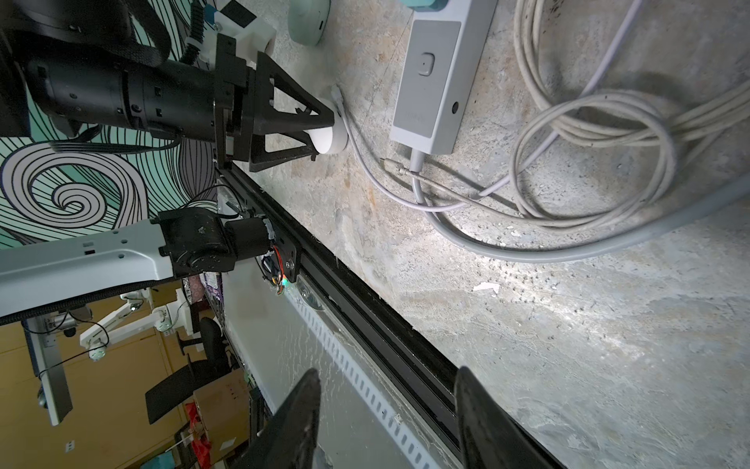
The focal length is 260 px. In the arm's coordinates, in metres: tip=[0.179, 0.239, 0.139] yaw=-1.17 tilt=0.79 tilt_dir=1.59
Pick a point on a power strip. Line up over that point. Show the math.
Power strip: at (449, 33)
Spot straight below the gripper: (513, 277)
Offset right in the image ≈ -0.040 m
Offset up in the image ≈ 0.151 m
Image right, in the arm's axes = (cos(yaw), sin(yaw)) = (cos(-1.17), sin(-1.17)) = (0.390, -0.921)
Image up, in the arm's axes = (-sin(yaw), cos(yaw)) = (0.921, 0.390)
Move = offset right × image right + offset up × image up = -0.040 × (0.390, -0.921) + 0.151 × (0.921, 0.390) = (0.123, 0.096) m
Goal = tip + move = (0.179, 0.239) + (0.123, 0.096) = (0.302, 0.335) m
Distance to move = √(0.123² + 0.096²) = 0.156 m
Lined up before the move (within 0.02 m)? 0.156 ≥ 0.02, so no
